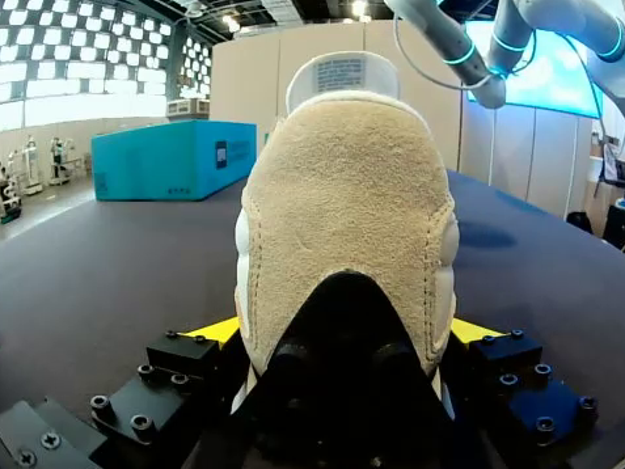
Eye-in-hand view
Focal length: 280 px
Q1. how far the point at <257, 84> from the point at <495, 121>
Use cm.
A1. Approximately 217.9 centimeters

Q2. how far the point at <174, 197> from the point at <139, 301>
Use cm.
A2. Approximately 32.6 centimeters

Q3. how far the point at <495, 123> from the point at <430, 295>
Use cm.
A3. Approximately 251.9 centimeters

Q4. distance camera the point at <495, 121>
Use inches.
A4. Approximately 71.9 inches

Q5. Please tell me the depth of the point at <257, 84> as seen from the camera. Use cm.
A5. Approximately 228.2 centimeters

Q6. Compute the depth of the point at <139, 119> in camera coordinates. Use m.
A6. Approximately 4.189 meters

